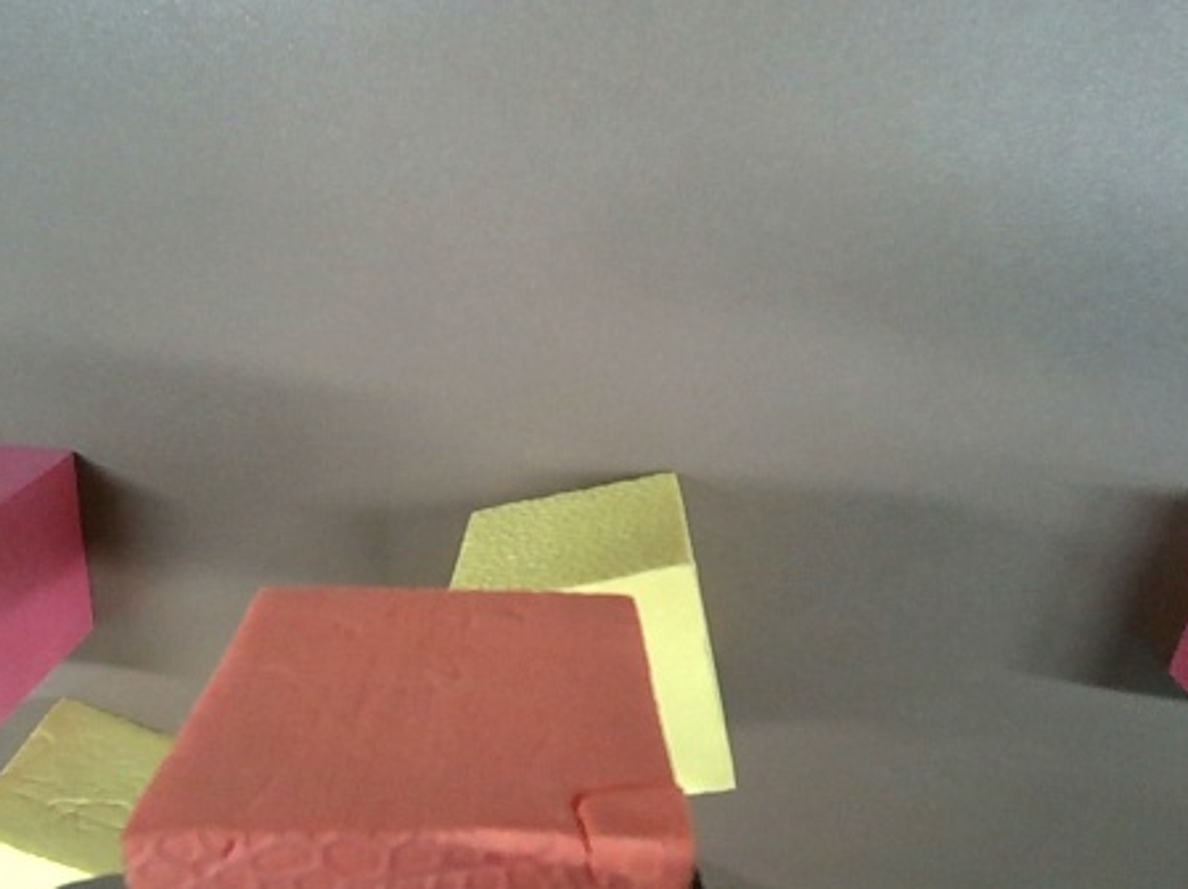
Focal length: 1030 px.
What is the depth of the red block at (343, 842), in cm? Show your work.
True span ≈ 5.9 cm
Edge pixels: (125, 842), (691, 842)
Apparent span = 691 - 125 = 566 px
Depth = focal length · true span / apparent span = 1030 · 5.9 / 566 = 10.7 cm
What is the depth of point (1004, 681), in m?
0.301
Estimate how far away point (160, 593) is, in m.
0.318
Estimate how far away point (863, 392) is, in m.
0.273
